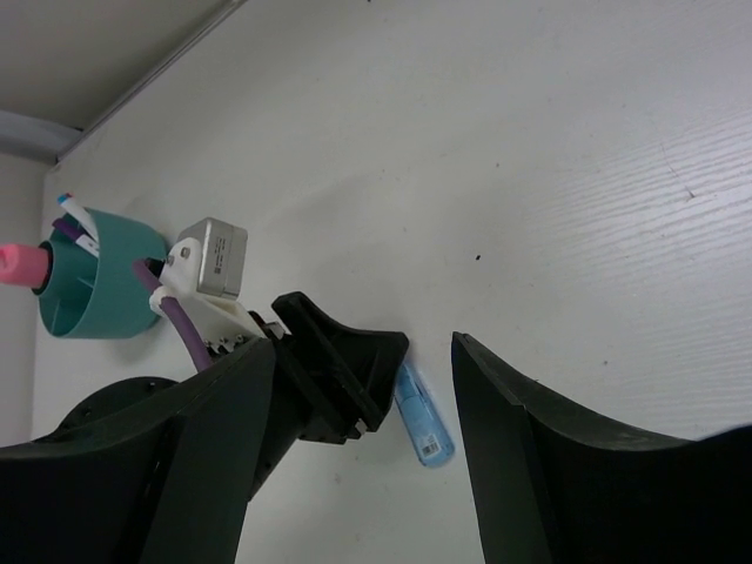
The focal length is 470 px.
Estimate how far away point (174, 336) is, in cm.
53.9
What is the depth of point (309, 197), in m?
0.44
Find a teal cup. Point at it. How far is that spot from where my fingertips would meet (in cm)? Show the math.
Where the fingertips would meet: at (361, 345), depth ≈ 14.9 cm
Teal cup: at (92, 299), depth ≈ 46.5 cm
Ahead = object depth − fingertip depth = 46.5 − 14.9 = 31.6 cm
Right of the fingertips ≈ -28.4 cm
Down from the fingertips ≈ -0.5 cm
Straight-line distance = √(ahead² + right² + down²) = √(31.6² + (-28.4)² + (-0.5)²) = 42.5 cm
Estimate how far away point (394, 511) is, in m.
0.35
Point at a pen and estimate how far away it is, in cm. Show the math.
Pixel: (66, 200)
Edges: (62, 195), (97, 232)
Apparent size = √((97 − 62)² + (232 − 195)²) = 51 px
Real size ≈ 5.0 cm
Depth = focal length × real size ÷ apparent size = 470 × 5.0 ÷ 51 = 46.1 cm
